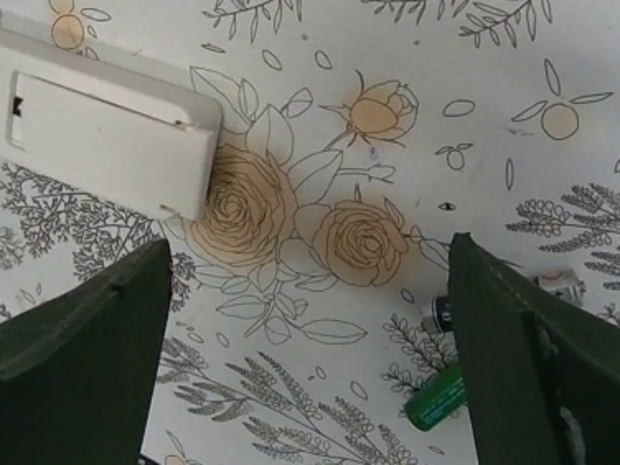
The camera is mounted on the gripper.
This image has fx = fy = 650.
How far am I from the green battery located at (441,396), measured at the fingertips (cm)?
6.7 centimeters
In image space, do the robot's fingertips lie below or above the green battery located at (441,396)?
above
